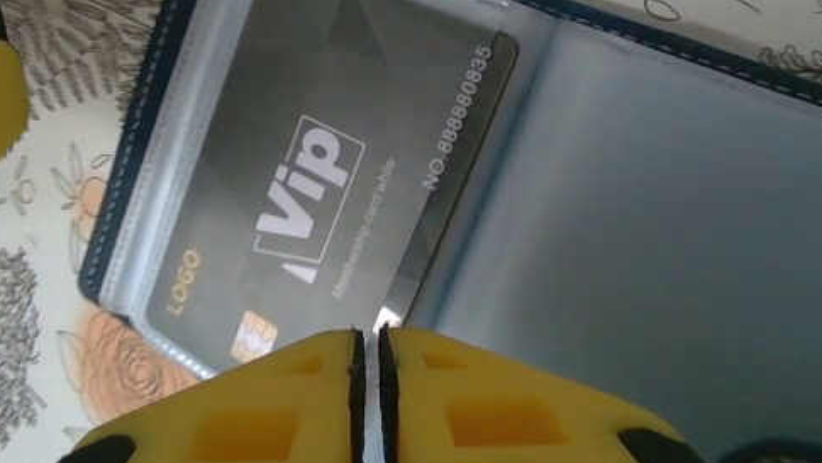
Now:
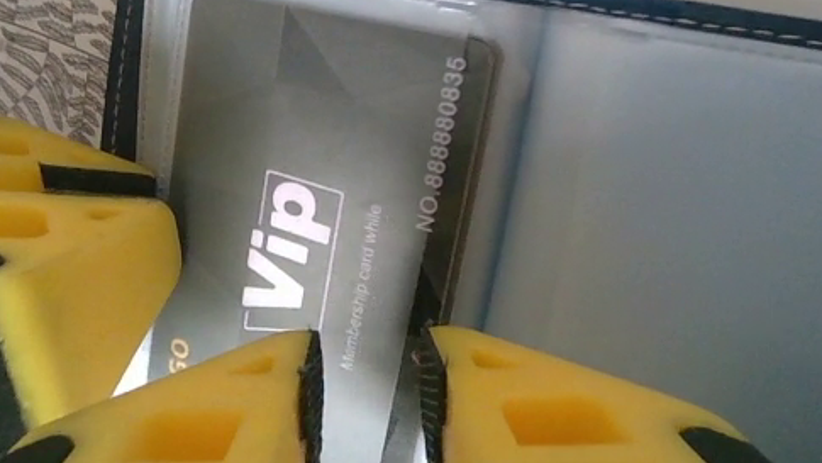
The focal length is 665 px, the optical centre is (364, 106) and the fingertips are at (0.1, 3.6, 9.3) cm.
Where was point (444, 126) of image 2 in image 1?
[463, 102]
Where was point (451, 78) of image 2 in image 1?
[477, 63]
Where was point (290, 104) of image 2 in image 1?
[334, 63]
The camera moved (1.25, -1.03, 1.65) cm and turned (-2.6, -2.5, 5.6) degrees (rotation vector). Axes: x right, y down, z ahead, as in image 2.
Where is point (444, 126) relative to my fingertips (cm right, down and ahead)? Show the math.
Match in image 1: (463, 102)
Lens distortion: small
With the camera's turn undone = (463, 102) rotated by (2.6, 2.5, -5.6) degrees = (491, 61)
Disparity in y = 61 - 126 = -65 px
Pixels from centre = 61 - 106 = -45 px
Depth = (focal length * move down - pixels from centre * move ahead) / disparity = (665 * (-1.03) - (-45) * 1.65) / (-65) = (-684.95 - (-74.25)) / (-65) = -610.7 / (-65) = 9.4 cm
Right of the camera = (x - centre x) * depth / focal length = (444 - 364) * 9.4 / 665 = 1.1 cm
Down from the camera = (y - centre y) * depth / focal length = (126 - 106) * 9.4 / 665 = 0.3 cm
Offset = (right, down, depth) - fingertips = (1.1, 0.3, 9.4) - (0.1, 3.6, 9.3) = (1.0, -3.3, 0.1) cm
Would the fingertips close on that exact spot? no
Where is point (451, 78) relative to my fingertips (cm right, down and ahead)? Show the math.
Match in image 1: (477, 63)
Lens distortion: small
With the camera's turn undone = (477, 63) rotated by (2.6, 2.5, -5.6) degrees = (501, 20)
Disparity in y = 20 - 78 = -58 px
Pixels from centre = 20 - 106 = -86 px
Depth = (focal length * move down - pixels from centre * move ahead) / disparity = (665 * (-1.03) - (-86) * 1.65) / (-58) = (-684.95 - (-141.9)) / (-58) = -543.05 / (-58) = 9.4 cm
Right of the camera = (x - centre x) * depth / focal length = (451 - 364) * 9.4 / 665 = 1.2 cm
Down from the camera = (y - centre y) * depth / focal length = (78 - 106) * 9.4 / 665 = -0.4 cm
Offset = (right, down, depth) - fingertips = (1.2, -0.4, 9.4) - (0.1, 3.6, 9.3) = (1.1, -4.0, 0.1) cm
Would the fingertips close on that exact spot? no
